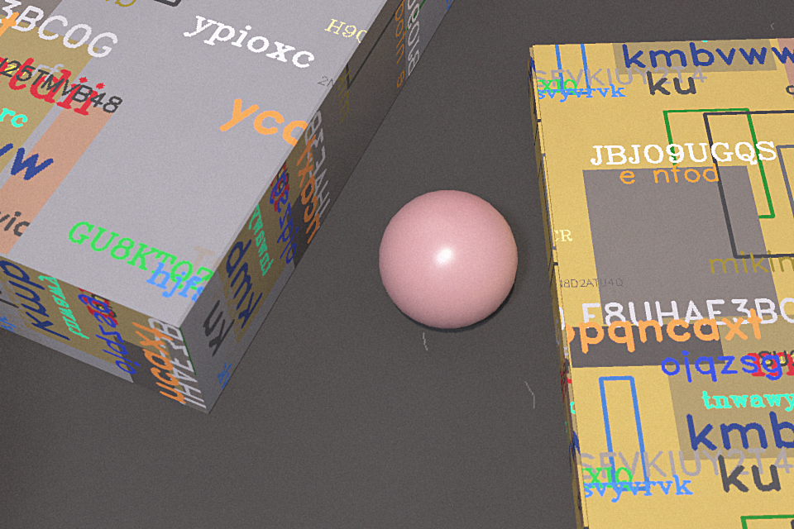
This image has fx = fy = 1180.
- What's the depth to point (340, 494)?
- about 0.322 meters
- Guess how far the ball at (447, 259) is from the lens.
- about 0.319 meters
- Distance, the ball at (447, 259) to point (602, 240)?
- about 0.056 meters
- If I'm looking through this camera, how far away is point (297, 493)?
- about 0.322 meters
- Can you tell how far point (602, 240) is from the camera?
- about 0.349 meters
